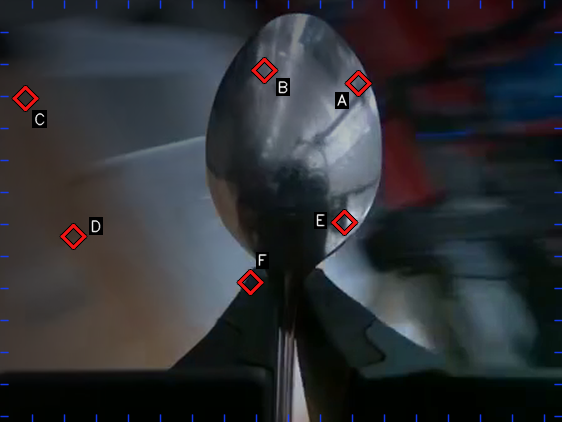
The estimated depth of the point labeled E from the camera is 100 mm.
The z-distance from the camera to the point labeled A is 103 mm.
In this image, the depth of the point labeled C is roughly 317 mm.
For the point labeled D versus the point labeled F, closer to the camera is the point labeled F.
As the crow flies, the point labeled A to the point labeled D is 274 mm.
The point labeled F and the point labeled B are 50 mm apart.
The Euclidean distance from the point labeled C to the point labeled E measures 328 mm.
